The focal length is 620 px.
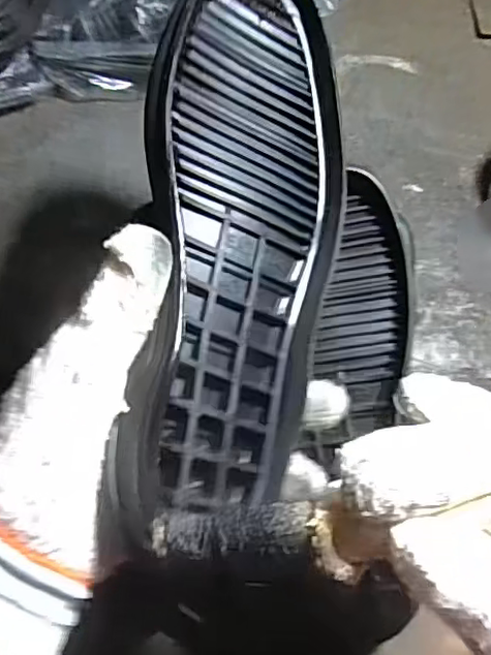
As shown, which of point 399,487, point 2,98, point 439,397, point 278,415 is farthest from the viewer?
point 2,98

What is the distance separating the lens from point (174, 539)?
21.9 centimetres

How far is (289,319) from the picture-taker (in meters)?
0.291

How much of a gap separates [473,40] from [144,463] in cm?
56.6

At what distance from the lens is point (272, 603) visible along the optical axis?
1.386 feet

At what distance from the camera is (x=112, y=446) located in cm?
23.4

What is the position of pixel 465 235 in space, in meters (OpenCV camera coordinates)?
(0.181, -0.076, 0.516)

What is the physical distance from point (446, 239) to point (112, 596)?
14.56 inches

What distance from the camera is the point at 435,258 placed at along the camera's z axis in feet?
1.636

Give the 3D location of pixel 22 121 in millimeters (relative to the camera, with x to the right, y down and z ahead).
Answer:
(-202, -187, 556)

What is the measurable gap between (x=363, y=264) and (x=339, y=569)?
8.62 inches

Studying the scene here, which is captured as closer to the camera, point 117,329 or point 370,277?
point 117,329

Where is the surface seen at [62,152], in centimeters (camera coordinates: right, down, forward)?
(-16.0, -15.3, 53.7)

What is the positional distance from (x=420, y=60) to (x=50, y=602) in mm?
561

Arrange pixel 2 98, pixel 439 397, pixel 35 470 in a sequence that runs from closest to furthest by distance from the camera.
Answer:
pixel 35 470
pixel 439 397
pixel 2 98

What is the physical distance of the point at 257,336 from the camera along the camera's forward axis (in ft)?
0.954

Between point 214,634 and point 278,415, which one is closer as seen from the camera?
point 278,415

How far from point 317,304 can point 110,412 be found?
0.360 feet

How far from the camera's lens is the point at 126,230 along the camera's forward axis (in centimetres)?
24.0

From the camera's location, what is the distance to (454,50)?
0.600 meters

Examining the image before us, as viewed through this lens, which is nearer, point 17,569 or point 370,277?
point 17,569

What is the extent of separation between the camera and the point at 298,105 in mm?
316

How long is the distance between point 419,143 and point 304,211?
0.962 feet
